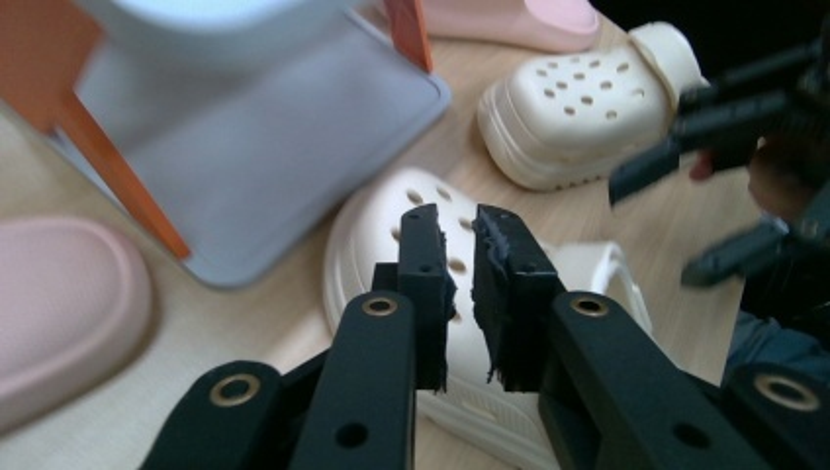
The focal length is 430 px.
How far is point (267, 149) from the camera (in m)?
0.28
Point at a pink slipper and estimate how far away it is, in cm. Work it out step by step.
Position in the image: (73, 271)
Edges: (75, 220), (75, 394)
Span in the image = 394 − 220 = 174 px
True span ≈ 8.1 cm
Depth = focal length × true span / span in the image = 430 × 8.1 / 174 = 20.0 cm
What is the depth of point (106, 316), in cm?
18.9
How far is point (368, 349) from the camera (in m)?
0.06
